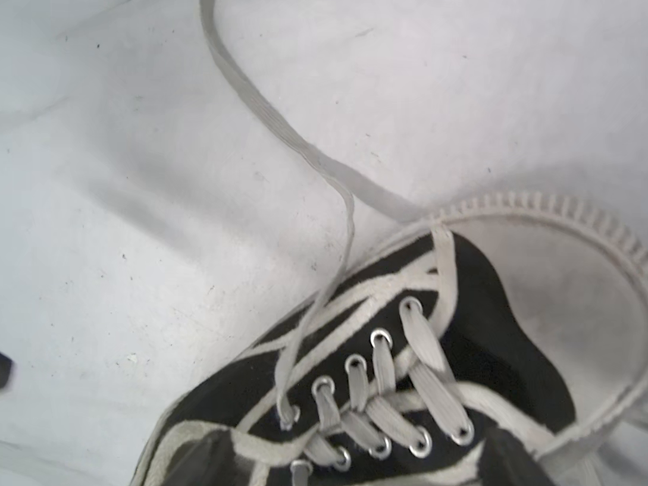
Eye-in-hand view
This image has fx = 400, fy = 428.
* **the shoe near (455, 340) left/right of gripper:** right
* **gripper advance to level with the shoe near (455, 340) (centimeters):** 4.3
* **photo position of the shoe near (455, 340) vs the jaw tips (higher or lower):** higher
